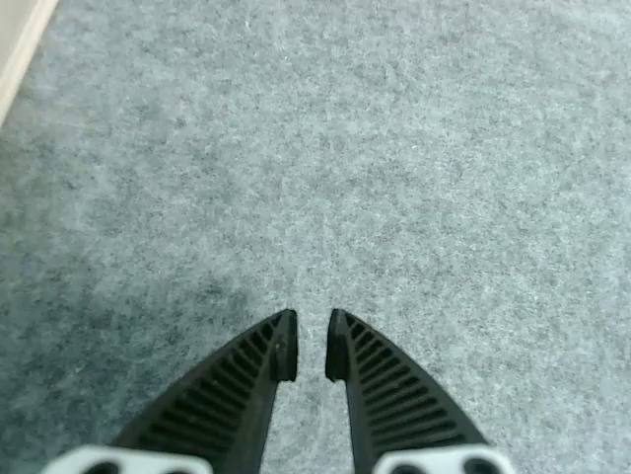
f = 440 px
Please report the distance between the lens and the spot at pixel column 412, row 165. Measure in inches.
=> 8.1 in
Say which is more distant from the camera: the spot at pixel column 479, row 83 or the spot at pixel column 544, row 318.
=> The spot at pixel column 479, row 83
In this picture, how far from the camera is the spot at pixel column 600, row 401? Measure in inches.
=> 7.0 in
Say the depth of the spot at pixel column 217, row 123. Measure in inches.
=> 7.5 in
